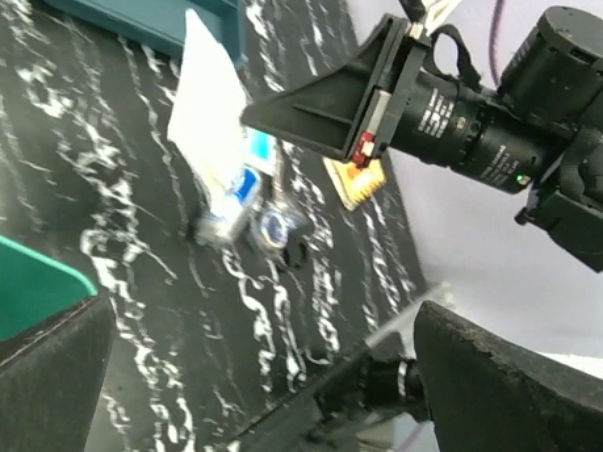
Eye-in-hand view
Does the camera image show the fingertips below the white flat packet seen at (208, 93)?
yes
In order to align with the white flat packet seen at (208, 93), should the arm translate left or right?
left
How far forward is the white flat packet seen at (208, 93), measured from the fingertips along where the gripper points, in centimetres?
19.3
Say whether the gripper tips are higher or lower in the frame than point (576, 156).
lower
